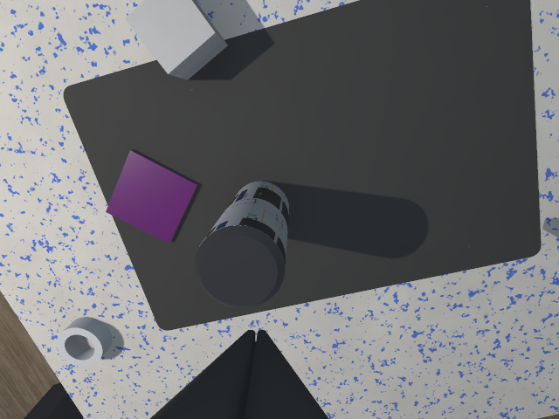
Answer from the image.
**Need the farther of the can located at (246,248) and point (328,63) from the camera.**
Point (328,63).

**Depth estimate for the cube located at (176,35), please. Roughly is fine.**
Roughly 236 mm.

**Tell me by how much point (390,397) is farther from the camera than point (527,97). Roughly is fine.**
Roughly 97 mm.

